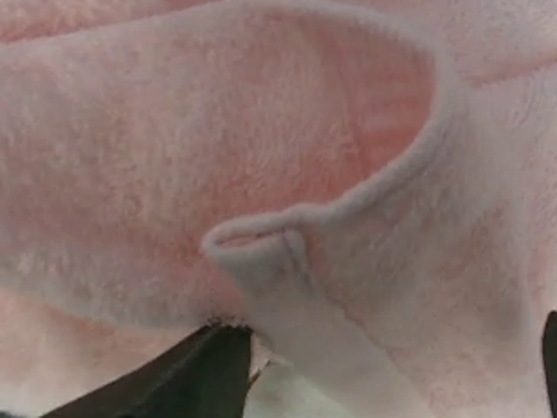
[request] What distance is the spot at pixel (2, 292) from the camera at?
a. 14.3 centimeters
b. 4.0 centimeters
c. 7.5 centimeters
[reply] a
[request] Distance from the spot at pixel (219, 245) to the spot at pixel (507, 393)?
a. 7.3 centimeters
b. 15.9 centimeters
c. 3.4 centimeters
d. 1.6 centimeters
[reply] a
[request] Is distance camera to the spot at pixel (164, 137) smaller than 20 centimeters?
a. No
b. Yes
[reply] b
[request] What depth would a depth sensor at the camera report for the spot at pixel (493, 245)?
a. 14.2 centimeters
b. 21.3 centimeters
[reply] a
[request] What is the true 3D distance from the spot at pixel (493, 245) to the spot at pixel (2, 292)?
a. 34.1 centimeters
b. 18.1 centimeters
c. 5.1 centimeters
d. 9.6 centimeters
[reply] d
